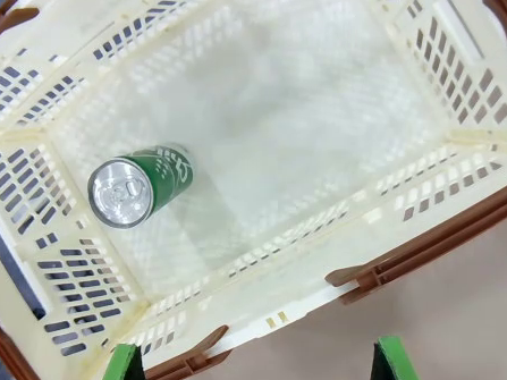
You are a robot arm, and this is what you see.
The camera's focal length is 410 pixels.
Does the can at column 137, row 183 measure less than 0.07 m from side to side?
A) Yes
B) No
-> A)
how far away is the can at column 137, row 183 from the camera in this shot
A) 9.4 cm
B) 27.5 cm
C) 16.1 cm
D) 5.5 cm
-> B)
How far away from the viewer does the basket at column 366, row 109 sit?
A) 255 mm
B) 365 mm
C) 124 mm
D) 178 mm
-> B)
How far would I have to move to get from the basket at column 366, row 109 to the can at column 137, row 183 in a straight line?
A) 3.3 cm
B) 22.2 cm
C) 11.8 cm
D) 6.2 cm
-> B)
